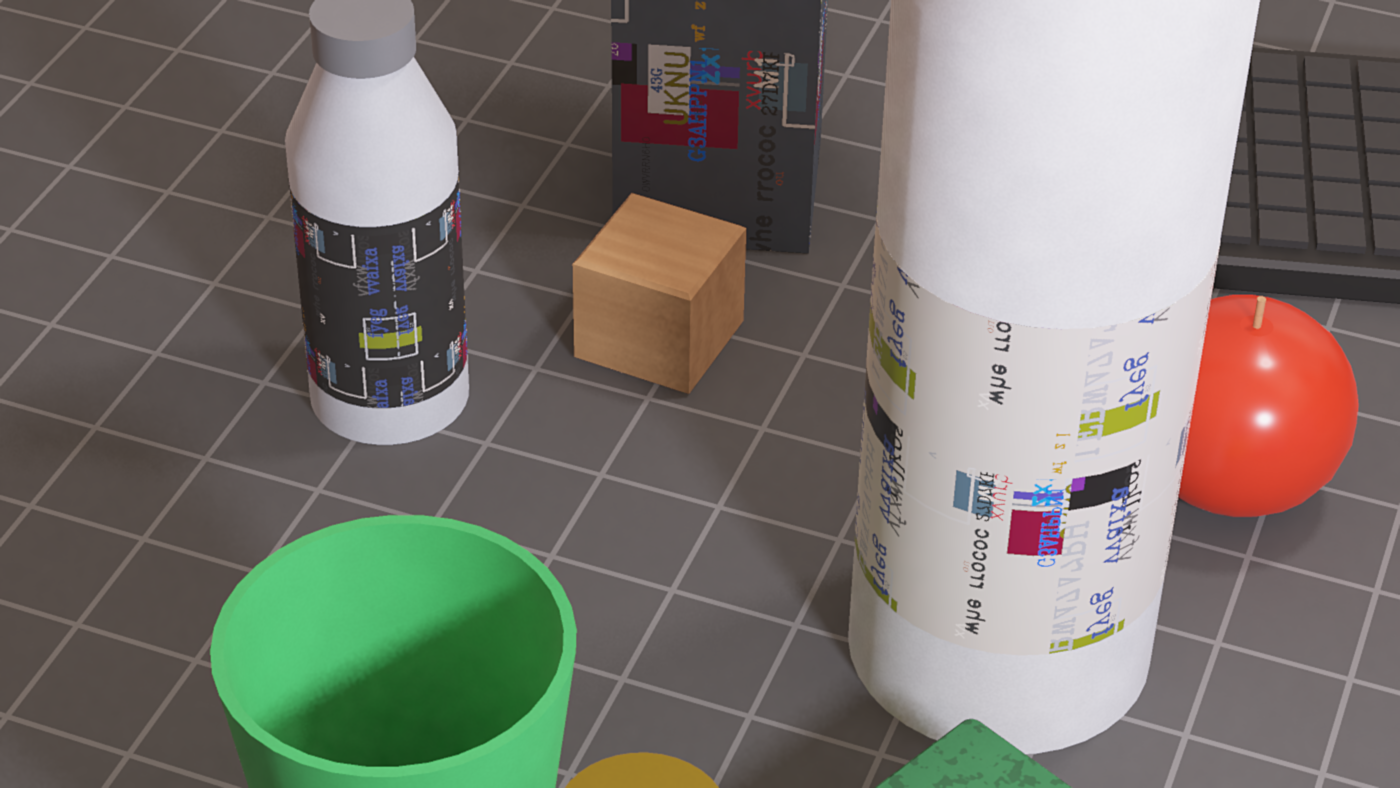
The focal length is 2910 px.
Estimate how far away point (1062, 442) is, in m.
0.740
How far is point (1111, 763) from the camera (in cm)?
81.4
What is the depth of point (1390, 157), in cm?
100.5
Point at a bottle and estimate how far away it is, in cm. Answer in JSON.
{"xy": [377, 230], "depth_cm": 85.6}
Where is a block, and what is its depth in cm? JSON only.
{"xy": [659, 292], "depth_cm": 90.8}
